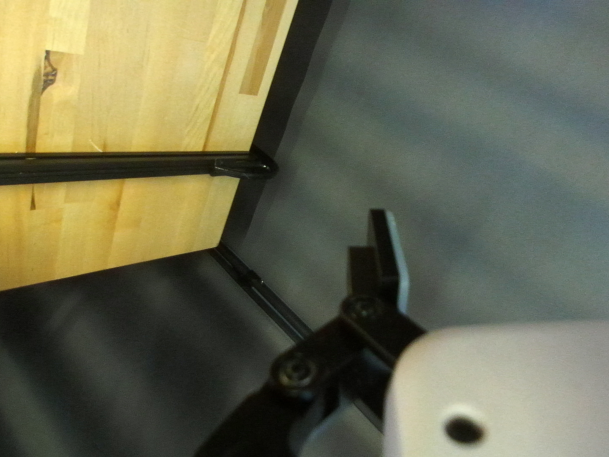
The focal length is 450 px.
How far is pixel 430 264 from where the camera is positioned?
602 millimetres

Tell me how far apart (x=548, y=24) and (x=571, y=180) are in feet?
0.58

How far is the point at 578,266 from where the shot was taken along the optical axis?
48.6 centimetres

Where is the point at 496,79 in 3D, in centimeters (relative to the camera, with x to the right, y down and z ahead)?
(23.3, -18.0, 51.9)

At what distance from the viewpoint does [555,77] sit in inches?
18.86

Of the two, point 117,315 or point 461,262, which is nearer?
point 461,262

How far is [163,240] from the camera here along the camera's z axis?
0.57 m

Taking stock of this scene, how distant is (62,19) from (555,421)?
0.42m

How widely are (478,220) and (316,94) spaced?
1.036 ft

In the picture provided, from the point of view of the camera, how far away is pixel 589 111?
46.3 cm

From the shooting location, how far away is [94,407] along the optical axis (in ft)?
2.06

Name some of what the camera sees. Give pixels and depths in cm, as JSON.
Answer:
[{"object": "blurred grey curtain", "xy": [489, 126], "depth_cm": 53.1}]

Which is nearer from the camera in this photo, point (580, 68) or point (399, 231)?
point (580, 68)

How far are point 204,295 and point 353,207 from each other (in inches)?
12.11

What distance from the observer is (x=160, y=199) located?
1.743ft

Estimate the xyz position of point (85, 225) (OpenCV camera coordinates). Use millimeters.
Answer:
(-229, -4, 486)

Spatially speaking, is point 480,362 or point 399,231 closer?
point 480,362

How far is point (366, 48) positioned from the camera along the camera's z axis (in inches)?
24.58
